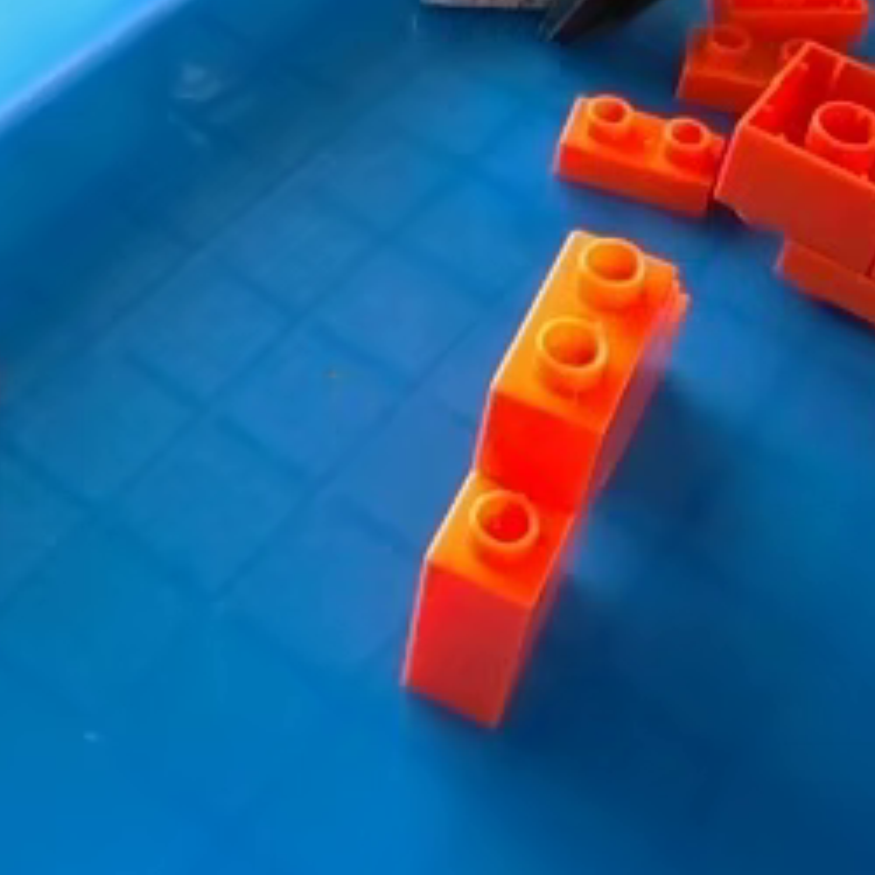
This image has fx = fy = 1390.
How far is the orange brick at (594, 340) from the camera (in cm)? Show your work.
Physical size ≈ 3.3 cm
Endpoints: (522, 486), (639, 252)
Size in pixels = √((639 − 522)² + (486 − 252)²) = 262 px
Distance = focal length × physical size / size in pixels = 1390 × 3.3 / 262 = 17.5 cm
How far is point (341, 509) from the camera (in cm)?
20.3
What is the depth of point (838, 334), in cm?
22.9
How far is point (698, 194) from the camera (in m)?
0.241
